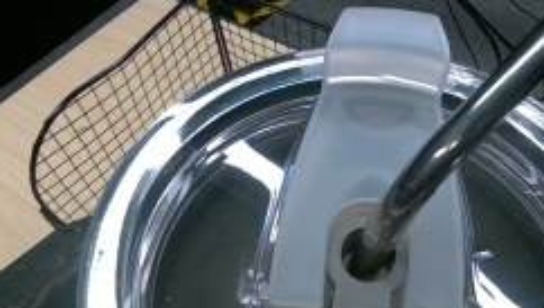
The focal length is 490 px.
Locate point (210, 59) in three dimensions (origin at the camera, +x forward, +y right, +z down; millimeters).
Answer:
(592, -71, -109)

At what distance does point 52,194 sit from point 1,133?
115 mm

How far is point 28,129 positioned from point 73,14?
3.603 feet

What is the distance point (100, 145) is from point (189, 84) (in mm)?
119

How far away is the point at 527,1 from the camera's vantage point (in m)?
1.550

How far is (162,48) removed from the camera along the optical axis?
24.22 inches

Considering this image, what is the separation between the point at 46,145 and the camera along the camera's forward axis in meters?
0.535

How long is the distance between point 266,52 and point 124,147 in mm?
194

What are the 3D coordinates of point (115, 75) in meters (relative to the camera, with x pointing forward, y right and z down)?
(0.592, -0.179, -0.090)

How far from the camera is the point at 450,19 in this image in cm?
153.1

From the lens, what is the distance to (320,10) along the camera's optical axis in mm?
1620

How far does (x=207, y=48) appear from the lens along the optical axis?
1.987 ft

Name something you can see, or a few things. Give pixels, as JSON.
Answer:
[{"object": "polished metal straw", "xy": [513, 73]}]

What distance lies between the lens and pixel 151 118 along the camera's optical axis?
543 mm

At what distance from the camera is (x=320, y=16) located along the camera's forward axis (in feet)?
5.242
